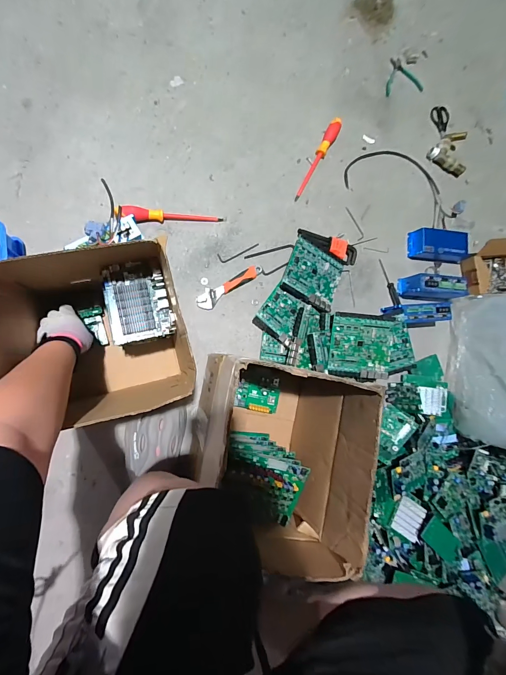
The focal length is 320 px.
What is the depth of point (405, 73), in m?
0.934
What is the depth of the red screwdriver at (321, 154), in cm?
86.3
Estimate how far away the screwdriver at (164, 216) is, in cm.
76.9
